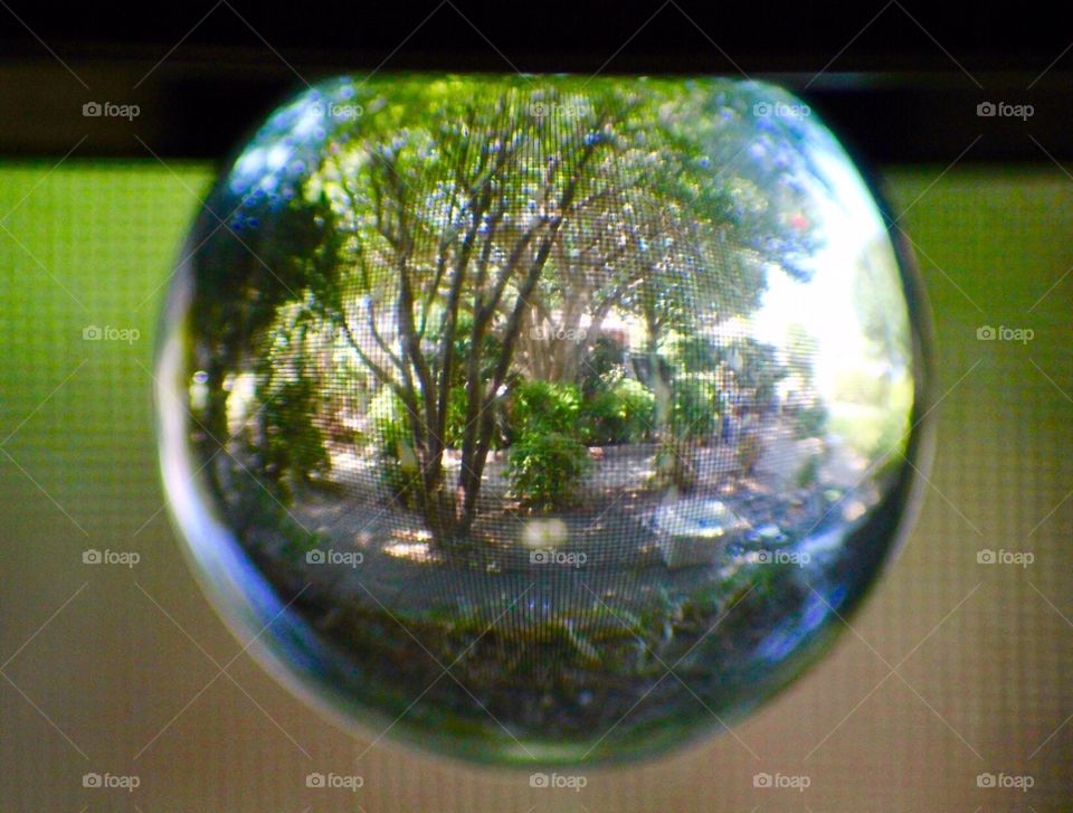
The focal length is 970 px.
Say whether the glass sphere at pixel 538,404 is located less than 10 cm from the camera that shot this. Yes
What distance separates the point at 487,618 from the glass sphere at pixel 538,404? The point at 487,618 and the glass sphere at pixel 538,404 sit about 2 cm from each other.
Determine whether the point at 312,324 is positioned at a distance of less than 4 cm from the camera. No
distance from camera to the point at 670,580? By my estimate, the point at 670,580 is 8 cm from the camera.
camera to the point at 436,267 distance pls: From where the picture was taken, the point at 436,267 is about 7 cm away.
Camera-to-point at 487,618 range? The camera is separated from the point at 487,618 by 8 cm.
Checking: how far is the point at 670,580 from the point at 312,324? The distance of the point at 670,580 from the point at 312,324 is about 3 cm.
